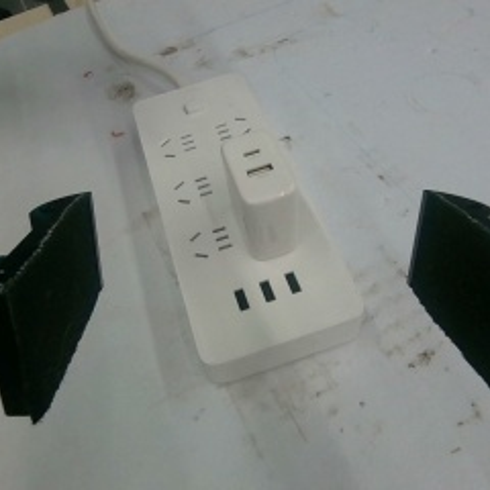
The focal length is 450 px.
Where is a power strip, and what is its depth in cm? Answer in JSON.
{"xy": [272, 301], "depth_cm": 22.6}
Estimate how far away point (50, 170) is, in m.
0.349
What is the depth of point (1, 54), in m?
0.460
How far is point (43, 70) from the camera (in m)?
0.430
